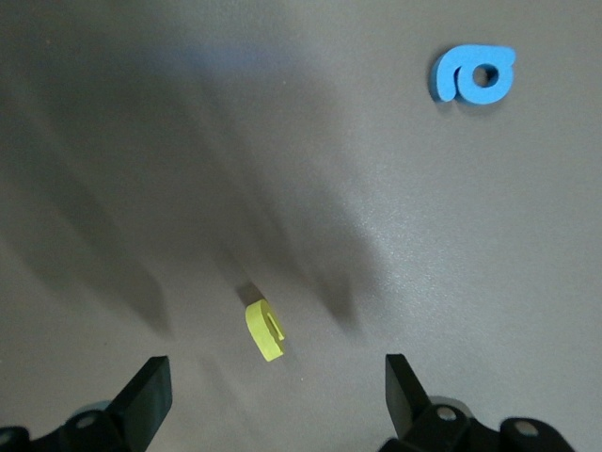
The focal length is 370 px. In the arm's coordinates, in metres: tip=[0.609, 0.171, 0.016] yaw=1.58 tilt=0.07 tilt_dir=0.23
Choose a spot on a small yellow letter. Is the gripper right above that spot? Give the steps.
Small yellow letter: pixel (264, 330)
Spot straight below the gripper: (279, 360)
Error right in the image ≈ -0.006 m
Error up in the image ≈ 0.015 m
Image right, in the arm's axes = (cos(yaw), sin(yaw)) = (cos(1.58), sin(1.58)) = (-0.009, 1.000)
Image up, in the arm's axes = (-sin(yaw), cos(yaw)) = (-1.000, -0.009)
Move = error right · image right + error up · image up = -0.006 · (-0.009, 1.000) + 0.015 · (-1.000, -0.009) = (-0.015, -0.006) m
Target = tip + move = (0.609, 0.171) + (-0.015, -0.006) = (0.594, 0.165) m
Distance to move = √((-0.015)² + (-0.006)²) = 0.016 m
Lined up (within 0.02 m)? 0.016 < 0.02, so yes
